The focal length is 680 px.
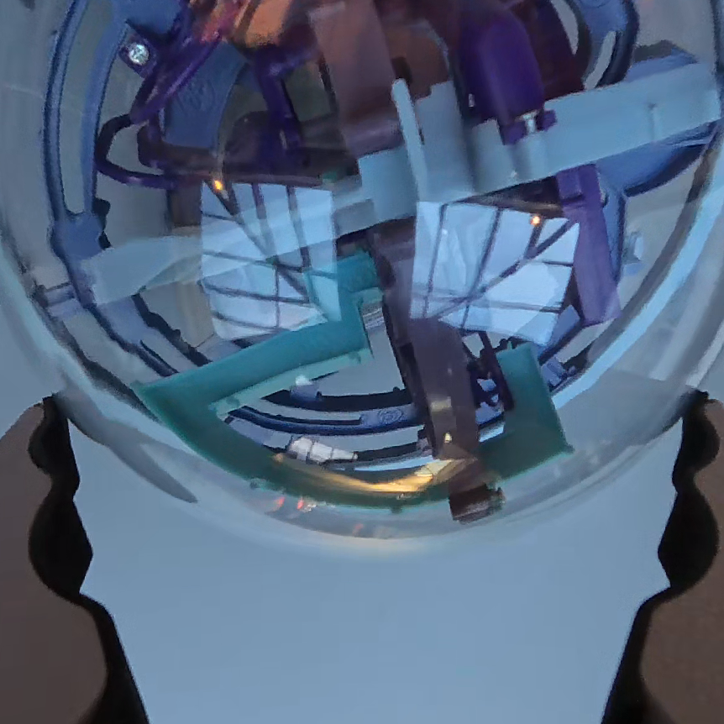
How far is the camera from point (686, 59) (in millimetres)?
103

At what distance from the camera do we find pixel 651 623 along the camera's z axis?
0.242 ft

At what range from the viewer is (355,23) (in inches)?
4.06

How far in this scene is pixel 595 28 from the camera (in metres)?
0.105

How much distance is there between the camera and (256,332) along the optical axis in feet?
0.355

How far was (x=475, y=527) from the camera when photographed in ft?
0.377

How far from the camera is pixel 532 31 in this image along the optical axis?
105 mm
